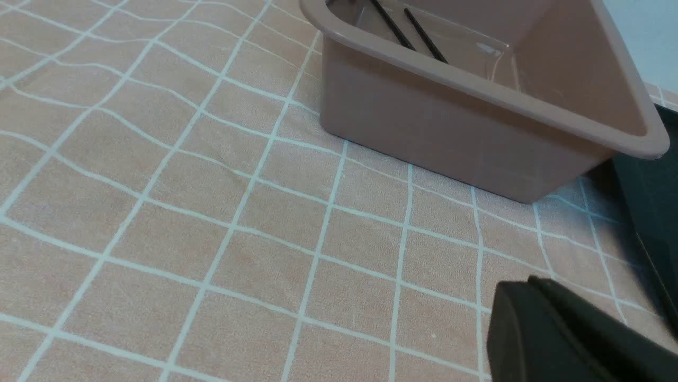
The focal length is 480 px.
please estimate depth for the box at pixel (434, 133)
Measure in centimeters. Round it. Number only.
30

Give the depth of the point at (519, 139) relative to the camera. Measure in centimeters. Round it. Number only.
29

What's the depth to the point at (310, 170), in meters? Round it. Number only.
0.30

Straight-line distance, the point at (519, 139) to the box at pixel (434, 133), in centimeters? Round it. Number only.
5

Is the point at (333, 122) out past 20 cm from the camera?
Yes.

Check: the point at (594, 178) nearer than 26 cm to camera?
No.

